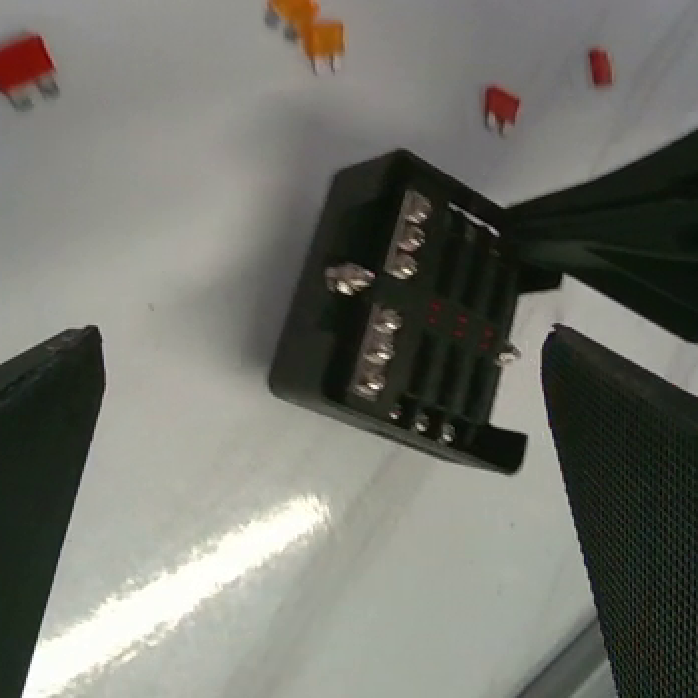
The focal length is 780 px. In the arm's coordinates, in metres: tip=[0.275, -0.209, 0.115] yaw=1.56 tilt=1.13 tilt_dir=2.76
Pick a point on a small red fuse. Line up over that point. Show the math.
Small red fuse: pixel (501, 104)
Going straight down, the gripper lands at: (84, 338)
Offset right in the picture ≈ 0.188 m
Offset up in the picture ≈ 0.105 m
Picture right, in the arm's axes = (cos(yaw), sin(yaw)) = (cos(1.56), sin(1.56)) = (0.011, 1.000)
Picture up, in the arm's axes = (-sin(yaw), cos(yaw)) = (-1.000, 0.011)
Move = offset right × picture right + offset up × picture up = 0.188 × (0.011, 1.000) + 0.105 × (-1.000, 0.011) = (-0.103, 0.189) m
New position = tip + move = (0.275, -0.209) + (-0.103, 0.189) = (0.172, -0.020) m
Distance to move = √((-0.103)² + 0.189²) = 0.215 m
Lined up already (within 0.02 m)? 0.215 ≥ 0.02, so no
